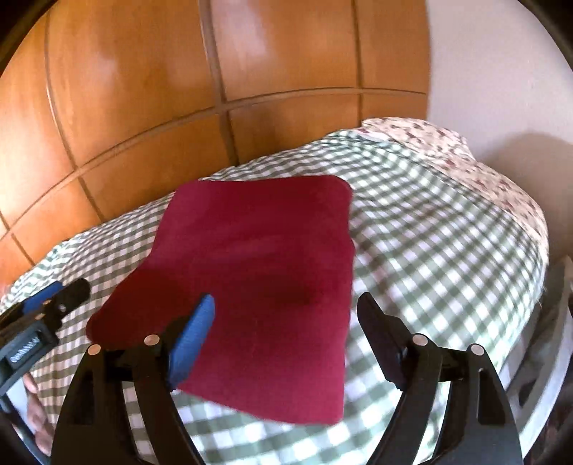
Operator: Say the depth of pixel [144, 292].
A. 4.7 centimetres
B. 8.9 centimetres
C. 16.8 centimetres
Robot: C
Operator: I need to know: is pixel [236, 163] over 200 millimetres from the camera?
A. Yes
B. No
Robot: A
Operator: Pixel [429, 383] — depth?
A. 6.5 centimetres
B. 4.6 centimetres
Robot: B
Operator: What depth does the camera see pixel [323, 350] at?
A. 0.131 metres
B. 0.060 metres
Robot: A
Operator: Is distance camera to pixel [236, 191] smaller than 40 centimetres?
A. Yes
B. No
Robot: A
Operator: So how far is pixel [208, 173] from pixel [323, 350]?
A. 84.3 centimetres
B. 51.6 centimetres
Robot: B
